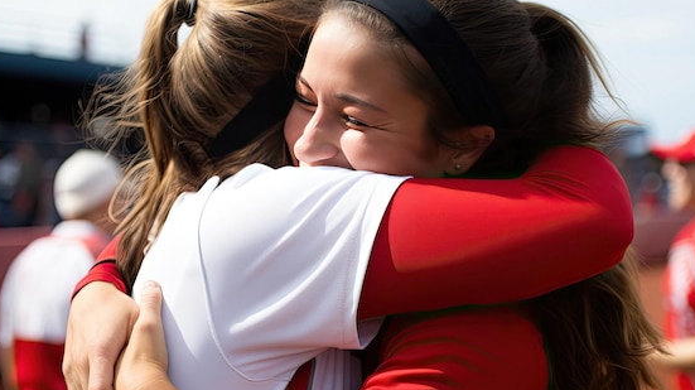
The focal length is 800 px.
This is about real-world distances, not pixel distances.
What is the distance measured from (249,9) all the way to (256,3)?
1.5 inches

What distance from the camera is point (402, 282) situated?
123 cm

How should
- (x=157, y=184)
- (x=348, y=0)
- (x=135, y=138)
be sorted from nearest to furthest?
(x=348, y=0) < (x=157, y=184) < (x=135, y=138)

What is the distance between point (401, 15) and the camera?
55.9 inches

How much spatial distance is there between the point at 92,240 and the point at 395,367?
385 cm

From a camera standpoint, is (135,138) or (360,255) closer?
(360,255)

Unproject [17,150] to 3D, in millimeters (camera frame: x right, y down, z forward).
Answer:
(-4860, -650, 11851)

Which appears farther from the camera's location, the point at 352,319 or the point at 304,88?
the point at 304,88

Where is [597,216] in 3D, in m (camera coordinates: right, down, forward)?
(0.41, 0.04, 1.32)

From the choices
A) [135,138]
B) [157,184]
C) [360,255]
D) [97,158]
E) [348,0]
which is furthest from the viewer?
[97,158]

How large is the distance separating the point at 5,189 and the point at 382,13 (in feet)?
37.4

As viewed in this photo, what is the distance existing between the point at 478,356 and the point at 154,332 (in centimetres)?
53

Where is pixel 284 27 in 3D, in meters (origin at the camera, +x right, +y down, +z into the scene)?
(-0.13, -0.36, 1.70)

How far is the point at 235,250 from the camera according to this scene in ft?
4.07

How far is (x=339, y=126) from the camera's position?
4.86ft

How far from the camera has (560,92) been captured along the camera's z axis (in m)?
1.60

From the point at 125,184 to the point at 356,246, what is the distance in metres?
1.22

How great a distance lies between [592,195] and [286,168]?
519 millimetres

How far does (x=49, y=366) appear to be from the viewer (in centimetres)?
419

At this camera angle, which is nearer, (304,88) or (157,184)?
(304,88)

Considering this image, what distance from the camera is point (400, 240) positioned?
124 cm

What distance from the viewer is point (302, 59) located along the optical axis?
1725mm

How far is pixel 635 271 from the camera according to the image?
174 centimetres
